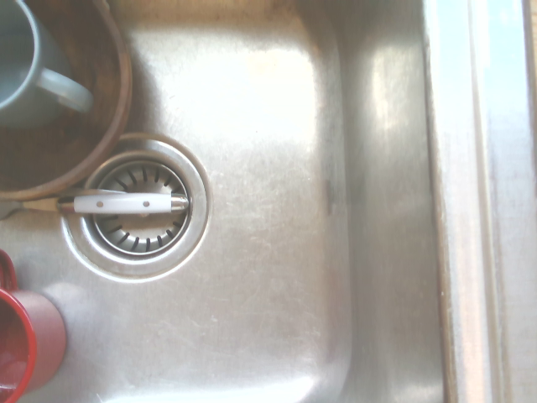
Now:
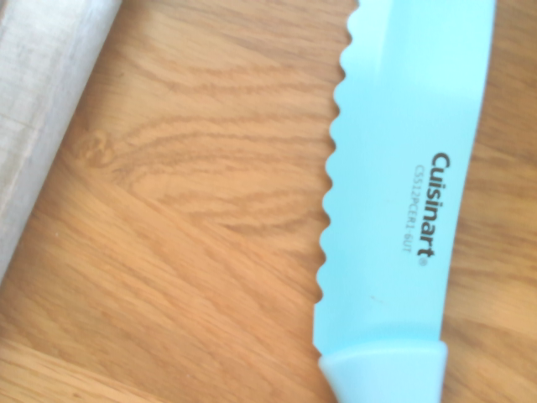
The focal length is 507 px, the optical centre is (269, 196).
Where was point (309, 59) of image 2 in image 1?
out of view
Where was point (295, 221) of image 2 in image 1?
out of view
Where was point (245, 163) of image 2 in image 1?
out of view
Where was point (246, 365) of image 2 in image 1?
out of view
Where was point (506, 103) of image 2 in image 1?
out of view
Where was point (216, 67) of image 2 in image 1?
out of view
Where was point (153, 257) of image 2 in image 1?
out of view
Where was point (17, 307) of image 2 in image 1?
out of view
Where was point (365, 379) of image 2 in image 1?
out of view
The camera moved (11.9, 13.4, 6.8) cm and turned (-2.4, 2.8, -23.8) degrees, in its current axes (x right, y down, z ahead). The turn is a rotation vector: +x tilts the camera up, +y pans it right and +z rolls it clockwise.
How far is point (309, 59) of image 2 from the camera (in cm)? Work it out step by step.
Same point in image 1: out of view, so can't triangulate
Estimated depth ~ 14.6 cm
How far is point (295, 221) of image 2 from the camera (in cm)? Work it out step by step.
Same point in image 1: out of view, so can't triangulate
Estimated depth ~ 14.5 cm
